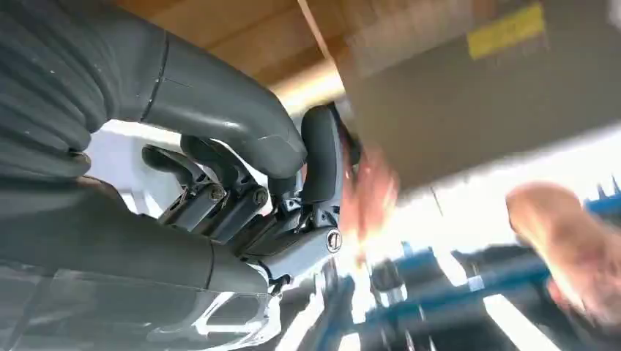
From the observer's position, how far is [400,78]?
1.127 feet

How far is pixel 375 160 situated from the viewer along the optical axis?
320 mm

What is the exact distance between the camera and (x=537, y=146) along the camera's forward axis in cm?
27.1

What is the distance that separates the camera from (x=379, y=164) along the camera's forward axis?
0.317 meters

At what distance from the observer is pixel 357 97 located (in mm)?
349

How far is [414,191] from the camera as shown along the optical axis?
0.295 m
